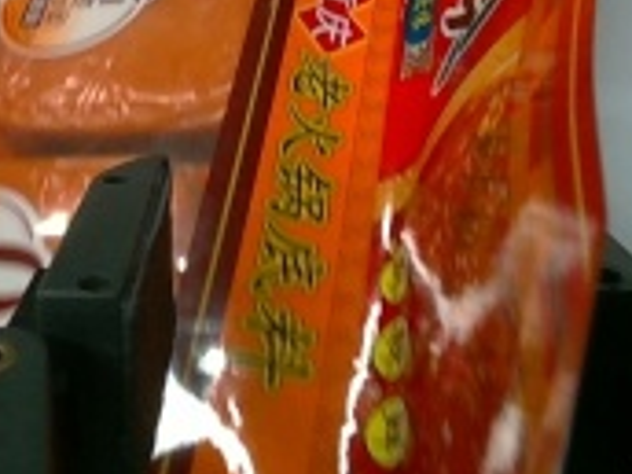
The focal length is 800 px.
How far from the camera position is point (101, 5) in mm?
155

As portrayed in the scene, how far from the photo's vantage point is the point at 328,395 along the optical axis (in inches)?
4.40

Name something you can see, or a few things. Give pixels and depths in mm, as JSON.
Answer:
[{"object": "red-orange sauce packet", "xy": [439, 178], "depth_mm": 118}]

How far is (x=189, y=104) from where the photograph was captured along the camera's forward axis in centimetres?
13.8

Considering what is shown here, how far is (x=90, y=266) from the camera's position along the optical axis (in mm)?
76

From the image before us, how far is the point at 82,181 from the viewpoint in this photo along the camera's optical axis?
13.2 cm

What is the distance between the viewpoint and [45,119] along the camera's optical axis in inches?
5.59

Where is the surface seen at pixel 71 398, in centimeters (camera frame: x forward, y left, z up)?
(7.3, 2.3, -1.5)

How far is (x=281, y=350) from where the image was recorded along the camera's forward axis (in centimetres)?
11.5

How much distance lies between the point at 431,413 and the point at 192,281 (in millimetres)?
40

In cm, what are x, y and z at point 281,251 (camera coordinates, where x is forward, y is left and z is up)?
(12.2, 0.6, -0.2)

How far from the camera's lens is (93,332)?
72 mm

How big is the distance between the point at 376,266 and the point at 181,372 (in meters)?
0.032

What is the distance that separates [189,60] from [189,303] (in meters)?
0.049

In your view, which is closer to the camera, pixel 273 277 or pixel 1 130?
pixel 273 277

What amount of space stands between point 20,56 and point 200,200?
0.056 metres

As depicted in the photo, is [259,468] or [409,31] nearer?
[259,468]
